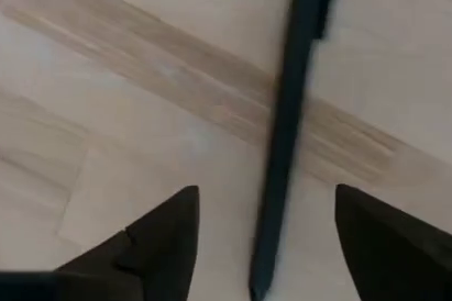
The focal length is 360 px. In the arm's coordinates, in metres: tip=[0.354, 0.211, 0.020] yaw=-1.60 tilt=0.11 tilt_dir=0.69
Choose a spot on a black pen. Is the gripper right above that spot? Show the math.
Black pen: pixel (288, 115)
Going straight down, the gripper lands at: (266, 182)
Error right in the image: about 0.006 m
Error up in the image: about 0.023 m
Image right, in the arm's axes = (cos(yaw), sin(yaw)) = (cos(-1.60), sin(-1.60)) = (-0.029, -1.000)
Image up, in the arm's axes = (-sin(yaw), cos(yaw)) = (1.000, -0.029)
Move = error right * image right + error up * image up = 0.006 * (-0.029, -1.000) + 0.023 * (1.000, -0.029) = (0.023, -0.007) m
Goal = tip + move = (0.354, 0.211) + (0.023, -0.007) = (0.377, 0.204) m
Distance to move = sqrt(0.023^2 + (-0.007)^2) = 0.024 m
Lined up (within 0.02 m)? 0.024 >= 0.02, so no
